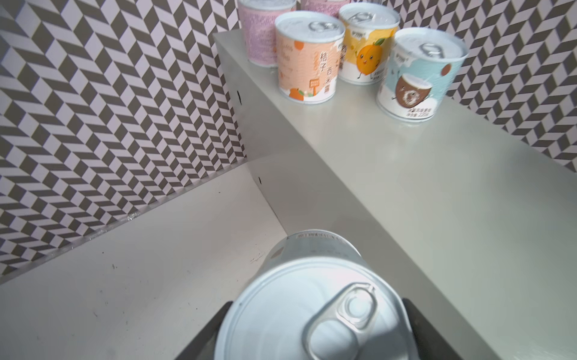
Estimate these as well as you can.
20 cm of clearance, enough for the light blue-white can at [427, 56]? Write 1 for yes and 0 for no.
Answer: 1
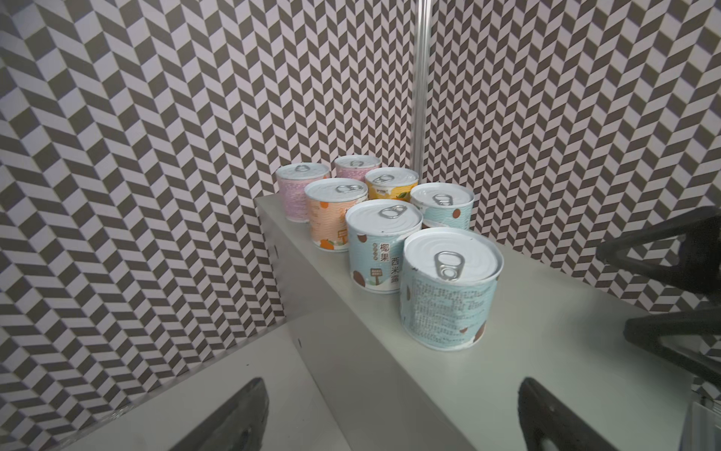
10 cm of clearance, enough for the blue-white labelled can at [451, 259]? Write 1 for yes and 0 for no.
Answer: 1
